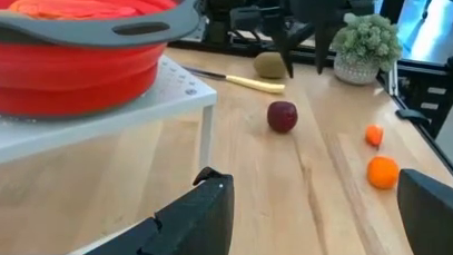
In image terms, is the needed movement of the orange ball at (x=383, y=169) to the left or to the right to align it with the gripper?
left
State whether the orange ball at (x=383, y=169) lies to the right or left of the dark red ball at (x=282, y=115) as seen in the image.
right
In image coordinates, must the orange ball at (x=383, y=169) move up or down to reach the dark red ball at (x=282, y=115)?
up
